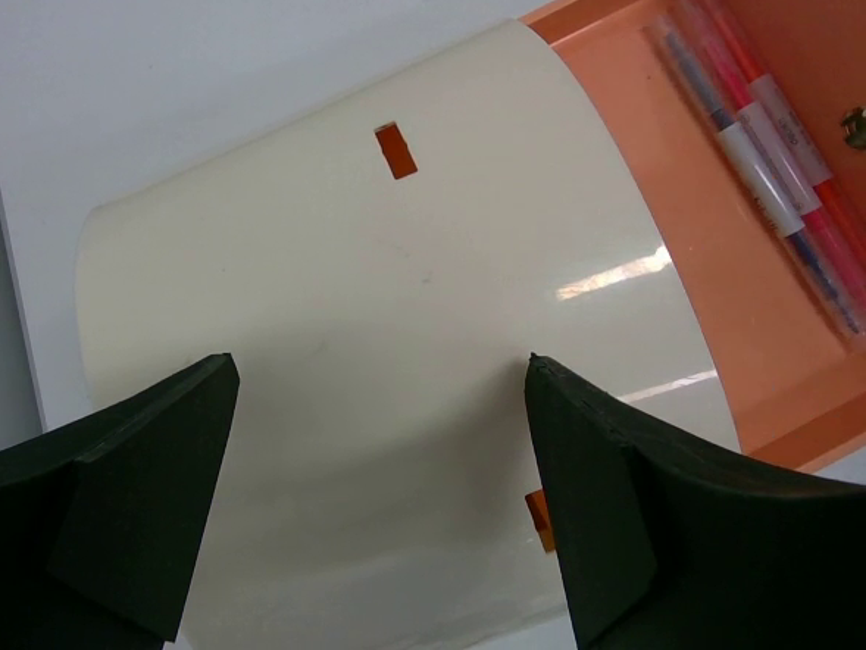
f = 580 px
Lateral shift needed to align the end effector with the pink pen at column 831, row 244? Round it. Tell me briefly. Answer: Something like 0.17 m right.
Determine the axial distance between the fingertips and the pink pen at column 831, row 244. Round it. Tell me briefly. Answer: 0.07 m in the pointing direction.
